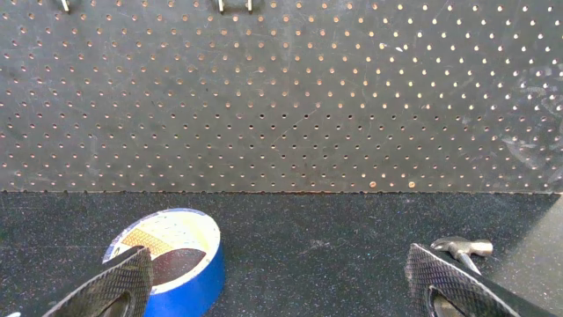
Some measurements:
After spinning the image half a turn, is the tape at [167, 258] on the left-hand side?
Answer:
No
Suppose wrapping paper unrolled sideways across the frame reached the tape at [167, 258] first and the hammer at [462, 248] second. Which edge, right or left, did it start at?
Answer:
Left
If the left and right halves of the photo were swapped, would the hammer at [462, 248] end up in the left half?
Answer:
Yes
